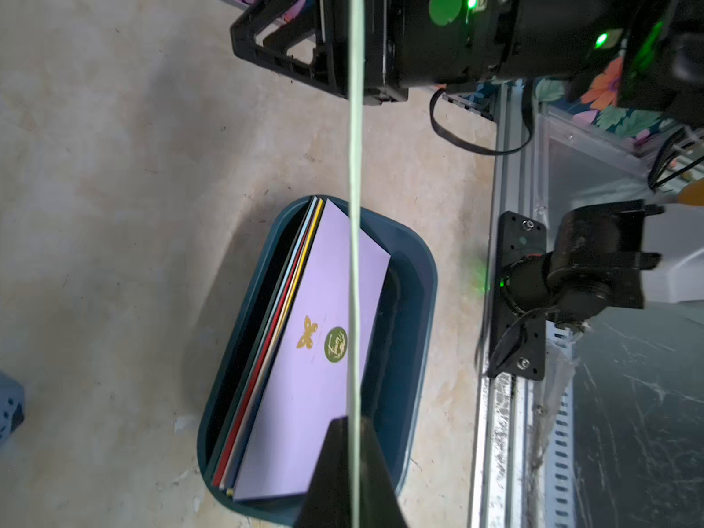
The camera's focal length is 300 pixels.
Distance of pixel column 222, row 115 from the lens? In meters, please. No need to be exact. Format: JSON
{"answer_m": 0.35}
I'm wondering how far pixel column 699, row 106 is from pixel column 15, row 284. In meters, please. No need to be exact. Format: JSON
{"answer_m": 0.46}
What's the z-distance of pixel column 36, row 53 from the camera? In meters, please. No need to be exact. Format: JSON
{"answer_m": 0.32}
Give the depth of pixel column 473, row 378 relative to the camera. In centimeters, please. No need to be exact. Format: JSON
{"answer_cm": 35}
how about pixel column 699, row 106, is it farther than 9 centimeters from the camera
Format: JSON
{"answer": true}
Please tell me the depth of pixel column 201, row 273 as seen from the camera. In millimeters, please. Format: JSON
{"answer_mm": 301}
